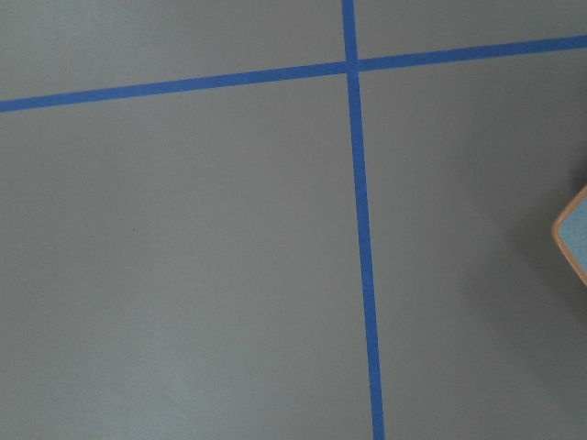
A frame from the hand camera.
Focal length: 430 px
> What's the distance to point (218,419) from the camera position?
The depth is 15.8 in.
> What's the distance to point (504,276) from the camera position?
The depth is 14.3 in.
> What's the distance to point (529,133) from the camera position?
The depth is 13.9 in.
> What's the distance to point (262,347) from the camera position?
The depth is 15.4 in.
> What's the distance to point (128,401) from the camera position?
The depth is 16.1 in.
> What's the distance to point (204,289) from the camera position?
The depth is 15.4 in.
